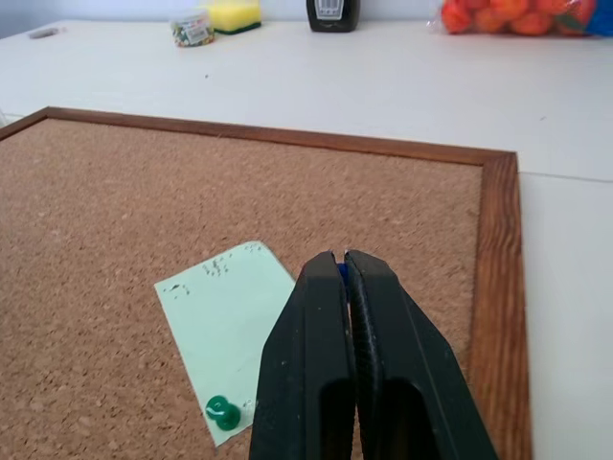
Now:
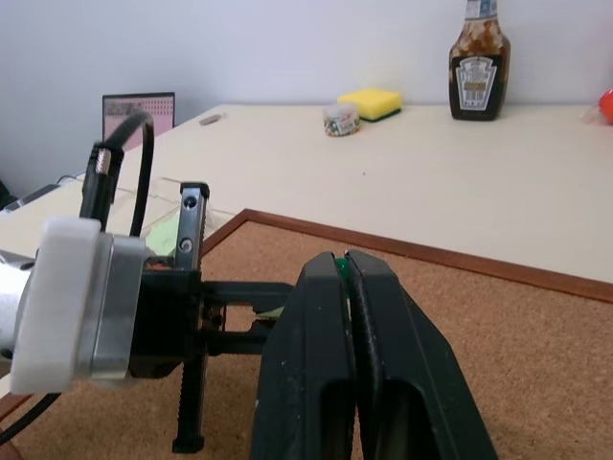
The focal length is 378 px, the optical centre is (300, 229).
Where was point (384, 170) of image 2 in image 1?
[228, 72]
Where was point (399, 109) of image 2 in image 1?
[259, 23]
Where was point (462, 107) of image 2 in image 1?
[318, 17]
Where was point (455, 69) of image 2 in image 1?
out of view
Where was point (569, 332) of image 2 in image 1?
[370, 186]
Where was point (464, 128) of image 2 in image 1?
[323, 39]
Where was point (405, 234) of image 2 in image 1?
[231, 122]
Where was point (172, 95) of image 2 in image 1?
out of view
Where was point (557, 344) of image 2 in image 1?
[356, 198]
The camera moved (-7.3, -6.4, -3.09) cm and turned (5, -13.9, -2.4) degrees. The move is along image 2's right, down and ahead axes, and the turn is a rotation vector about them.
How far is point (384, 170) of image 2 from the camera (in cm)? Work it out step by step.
Same point in image 1: (228, 72)
Lens distortion: small
Corrected for the turn = (228, 72) rotated by (-5, 13.9, 2.4) degrees = (327, 111)
Shift in y = 111 − 170 = -59 px
Pixels from centre = 111 − 229 = -118 px
Depth = (focal length × move down − pixels from centre × move ahead) ÷ shift = (378 × (-6.4) − (-118) × (-3.09)) ÷ (-59) = (-2419.2 − 364.62) ÷ (-59) = -2783.82 ÷ (-59) = 47.2 cm
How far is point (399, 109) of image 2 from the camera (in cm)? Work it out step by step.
Same point in image 1: (259, 23)
Lens distortion: small
Corrected for the turn = (259, 23) rotated by (-5, 13.9, 2.4) degrees = (359, 63)
Shift in y = 63 − 109 = -46 px
Pixels from centre = 63 − 229 = -166 px
Depth = (focal length × move down − pixels from centre × move ahead) ÷ shift = (378 × (-6.4) − (-166) × (-3.09)) ÷ (-46) = (-2419.2 − 512.94) ÷ (-46) = -2932.14 ÷ (-46) = 63.7 cm
